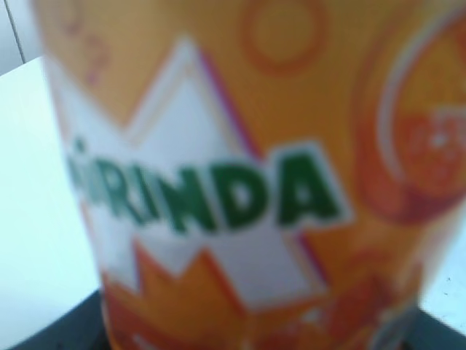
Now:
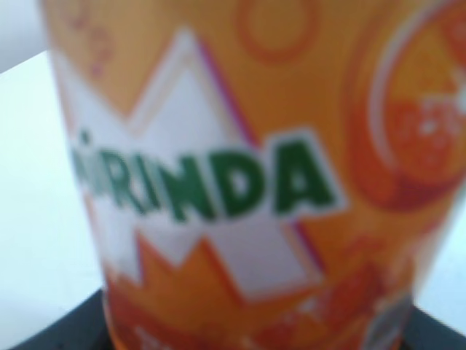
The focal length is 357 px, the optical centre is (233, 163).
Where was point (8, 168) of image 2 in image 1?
[46, 137]
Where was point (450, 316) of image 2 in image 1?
out of view
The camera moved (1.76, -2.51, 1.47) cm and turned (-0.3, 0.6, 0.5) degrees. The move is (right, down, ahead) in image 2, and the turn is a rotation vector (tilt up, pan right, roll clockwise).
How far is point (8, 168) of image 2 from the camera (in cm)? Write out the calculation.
Same point in image 1: (46, 137)
Lens distortion: small
With the camera's turn undone = (46, 137) rotated by (0.3, -0.6, -0.5) degrees = (41, 137)
Disparity in x = 41 - 8 = 33 px
Pixels from centre = 41 - 233 = -192 px
Depth = (focal length · move right - pixels from centre · move ahead) / disparity = (357 · 1.76 - (-192) · 1.47) / 33 = (628.32 - (-282.24)) / 33 = 910.56 / 33 = 27.6 cm
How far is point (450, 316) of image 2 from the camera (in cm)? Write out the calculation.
Same point in image 1: out of view, so can't triangulate
Depth by eye ≈ 19.9 cm
